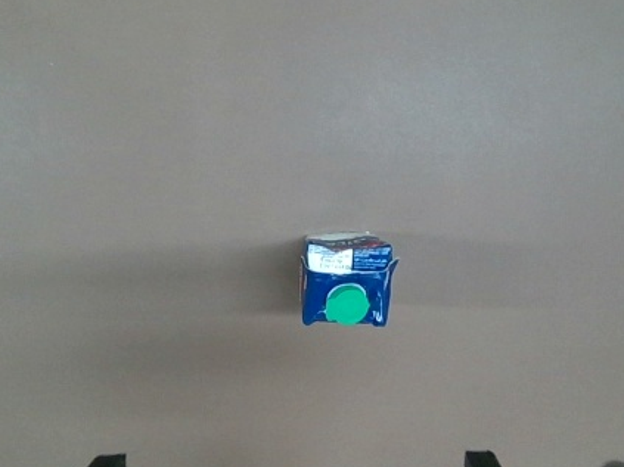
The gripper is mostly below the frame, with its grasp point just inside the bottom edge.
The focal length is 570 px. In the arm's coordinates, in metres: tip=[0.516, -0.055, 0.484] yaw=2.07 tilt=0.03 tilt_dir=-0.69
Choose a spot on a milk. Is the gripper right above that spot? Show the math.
Milk: at (345, 282)
Going straight down, the gripper lands at: (327, 284)
Offset right in the picture ≈ 0.014 m
Offset up in the picture ≈ 0.001 m
Picture right, in the arm's axes = (cos(yaw), sin(yaw)) = (cos(2.07), sin(2.07)) = (-0.479, 0.878)
Picture up, in the arm's axes = (-sin(yaw), cos(yaw)) = (-0.878, -0.479)
Move = offset right * picture right + offset up * picture up = 0.014 * (-0.479, 0.878) + 0.001 * (-0.878, -0.479) = (-0.008, 0.012) m
New position = tip + move = (0.516, -0.055) + (-0.008, 0.012) = (0.508, -0.043) m
Length of the move = sqrt((-0.008)^2 + 0.012^2) = 0.014 m
Lined up (within 0.02 m)? 0.014 < 0.02, so yes
